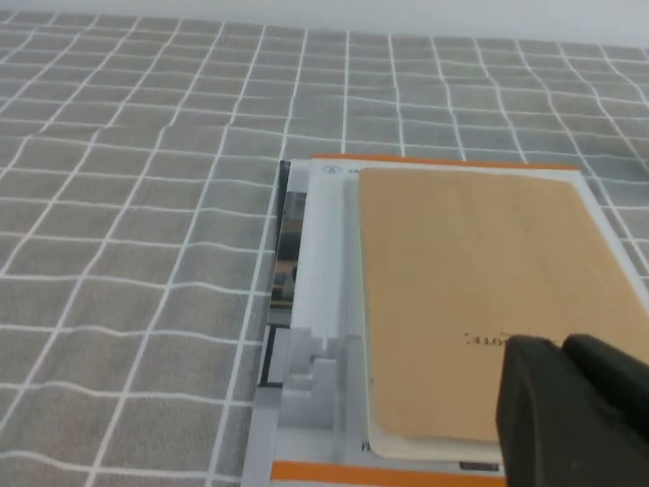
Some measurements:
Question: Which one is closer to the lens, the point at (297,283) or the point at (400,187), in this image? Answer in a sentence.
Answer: The point at (297,283) is nearer the lens.

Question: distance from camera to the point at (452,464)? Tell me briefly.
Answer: Somewhere near 245 millimeters.

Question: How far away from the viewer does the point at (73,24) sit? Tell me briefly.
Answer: Approximately 686 millimeters.

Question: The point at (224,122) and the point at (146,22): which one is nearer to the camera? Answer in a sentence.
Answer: I'd say the point at (224,122).

